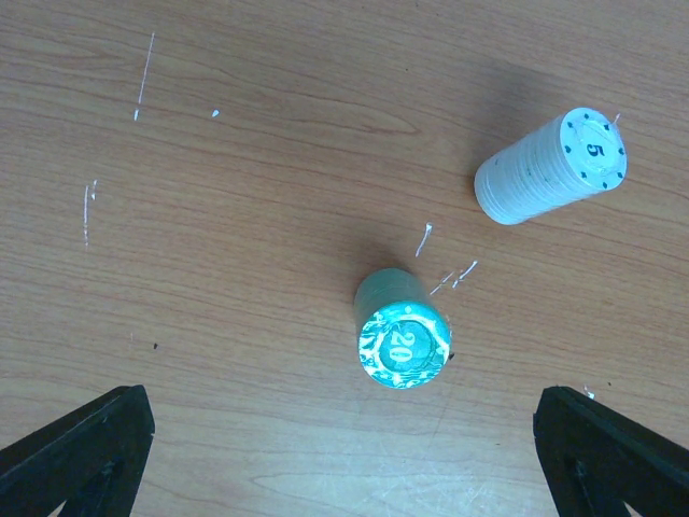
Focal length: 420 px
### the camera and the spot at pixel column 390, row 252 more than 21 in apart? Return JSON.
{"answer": false}

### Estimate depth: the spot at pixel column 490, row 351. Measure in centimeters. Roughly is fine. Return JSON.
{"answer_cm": 23}

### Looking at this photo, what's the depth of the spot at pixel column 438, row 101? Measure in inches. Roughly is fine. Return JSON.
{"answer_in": 9}

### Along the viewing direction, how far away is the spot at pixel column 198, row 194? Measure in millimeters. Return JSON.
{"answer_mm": 219}

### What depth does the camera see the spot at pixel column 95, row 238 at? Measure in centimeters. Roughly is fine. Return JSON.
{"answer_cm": 21}

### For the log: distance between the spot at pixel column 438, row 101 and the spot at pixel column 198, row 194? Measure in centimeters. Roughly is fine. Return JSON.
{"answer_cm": 14}

